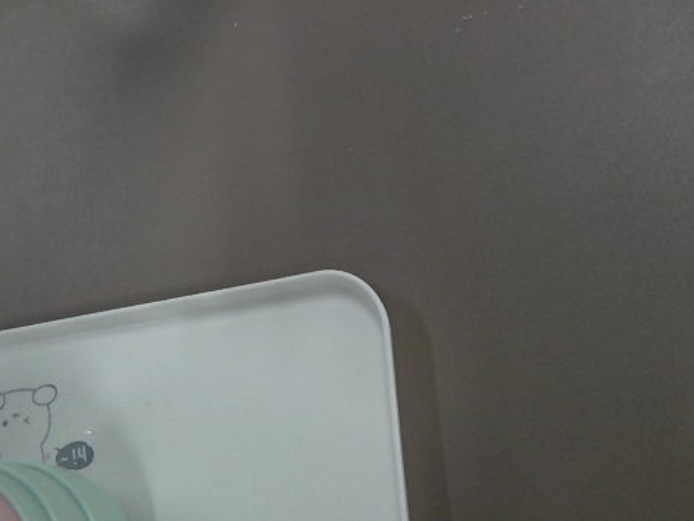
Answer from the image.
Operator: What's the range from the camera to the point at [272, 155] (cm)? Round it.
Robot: The depth is 39 cm.
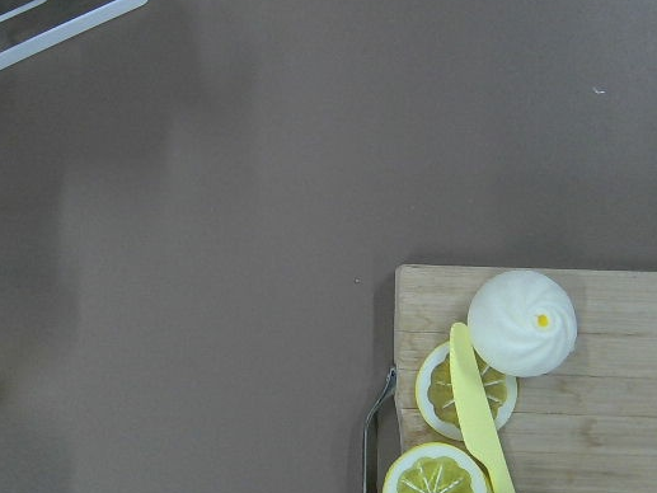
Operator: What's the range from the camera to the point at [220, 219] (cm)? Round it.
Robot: The depth is 37 cm.
